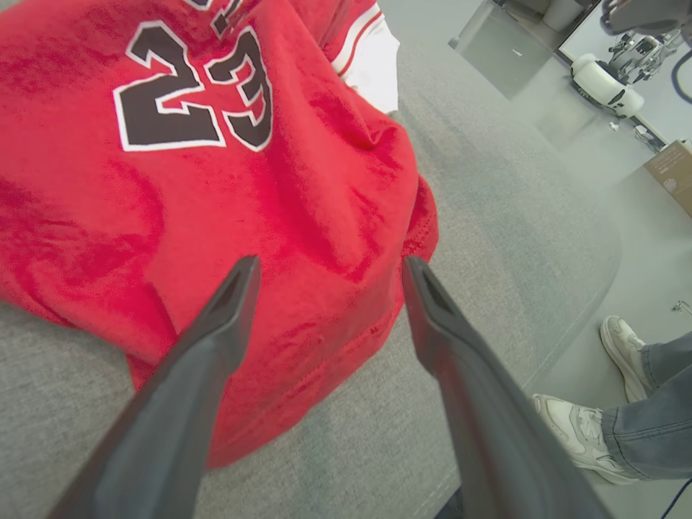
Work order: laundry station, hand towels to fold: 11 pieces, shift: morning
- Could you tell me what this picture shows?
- A gripper's two fingers point at a rumpled red garment with the number 23 on a grey fabric-like surface, while someone in jeans and pale shoes stands nearby.
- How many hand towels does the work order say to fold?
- The work order says to fold 11 hand towels.
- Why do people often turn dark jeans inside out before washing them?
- It helps keep the outside from fading and wearing.
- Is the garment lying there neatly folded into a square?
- No, it is lying loose and rumpled.
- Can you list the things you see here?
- Red garment, grey surface, gripper fingers, someone's legs and shoes, cardboard box, floor, some equipment.
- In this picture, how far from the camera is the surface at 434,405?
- 18.6cm
